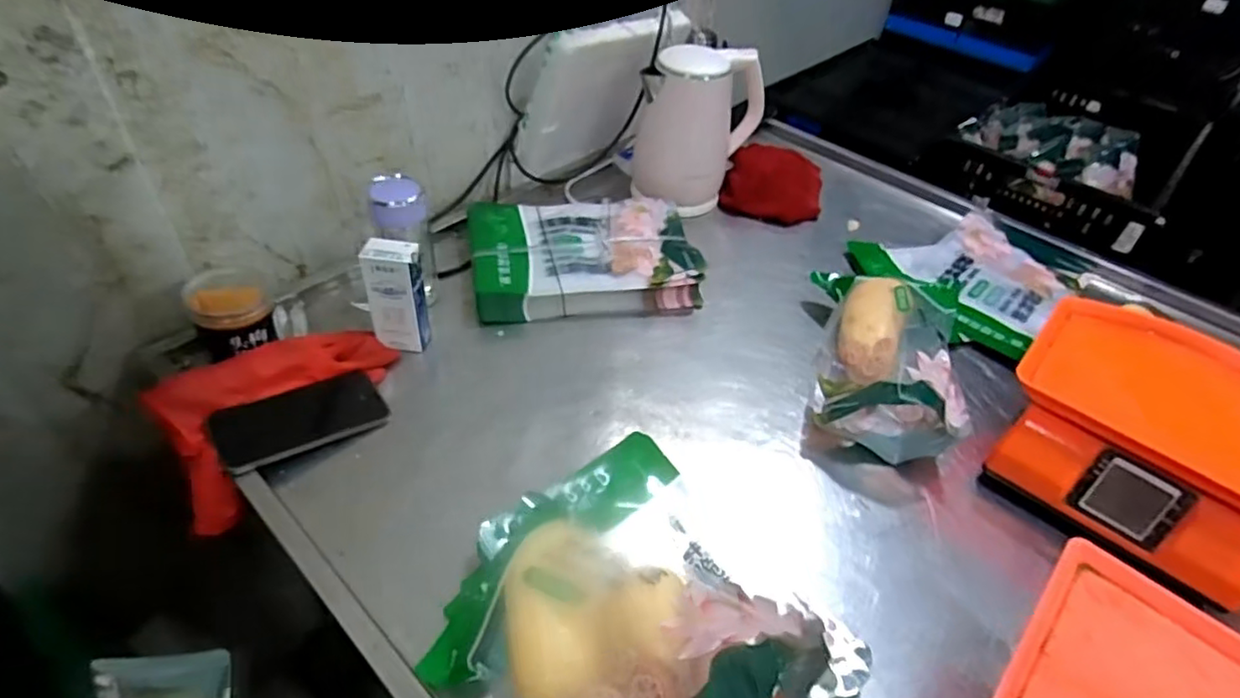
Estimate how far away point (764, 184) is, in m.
1.041
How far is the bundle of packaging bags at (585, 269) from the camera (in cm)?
90.6
